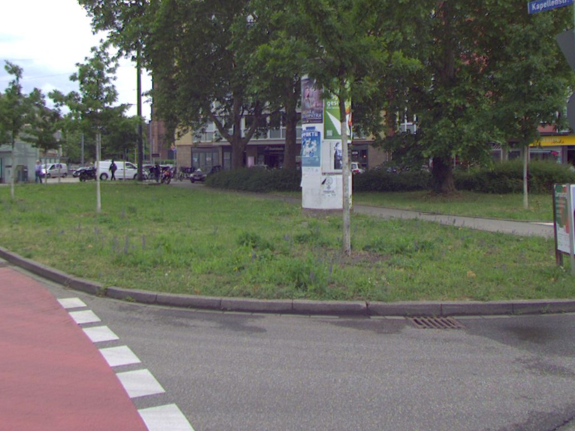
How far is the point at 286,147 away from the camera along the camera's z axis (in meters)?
33.0

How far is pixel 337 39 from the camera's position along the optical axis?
870cm

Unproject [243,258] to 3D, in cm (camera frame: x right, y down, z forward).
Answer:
(-63, 57, 845)

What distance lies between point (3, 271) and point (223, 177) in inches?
1156

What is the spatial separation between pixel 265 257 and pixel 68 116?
437 inches

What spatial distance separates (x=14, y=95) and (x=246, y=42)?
9.85m

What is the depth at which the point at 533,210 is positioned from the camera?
710 inches

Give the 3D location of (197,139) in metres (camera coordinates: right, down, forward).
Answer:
(-8.66, -7.03, 56.18)

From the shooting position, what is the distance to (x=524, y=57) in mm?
18747

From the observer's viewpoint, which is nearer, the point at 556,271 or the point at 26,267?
the point at 556,271

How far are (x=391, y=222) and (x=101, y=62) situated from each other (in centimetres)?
904

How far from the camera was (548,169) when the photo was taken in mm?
28000

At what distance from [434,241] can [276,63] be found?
4.11 meters

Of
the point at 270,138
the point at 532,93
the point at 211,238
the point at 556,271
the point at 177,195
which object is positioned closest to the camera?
the point at 556,271

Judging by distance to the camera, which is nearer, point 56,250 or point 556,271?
point 556,271

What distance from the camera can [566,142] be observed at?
50.5 meters

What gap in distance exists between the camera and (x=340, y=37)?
8.70 meters

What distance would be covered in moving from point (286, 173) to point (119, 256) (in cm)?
2393

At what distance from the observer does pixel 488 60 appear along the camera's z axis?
2373 cm

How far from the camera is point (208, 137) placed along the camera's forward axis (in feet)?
184

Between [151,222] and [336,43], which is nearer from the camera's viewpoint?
[336,43]

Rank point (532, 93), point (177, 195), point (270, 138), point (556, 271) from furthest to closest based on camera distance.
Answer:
point (270, 138) > point (177, 195) > point (532, 93) > point (556, 271)

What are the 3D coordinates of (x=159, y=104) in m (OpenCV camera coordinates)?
(-9.81, -8.20, 44.41)
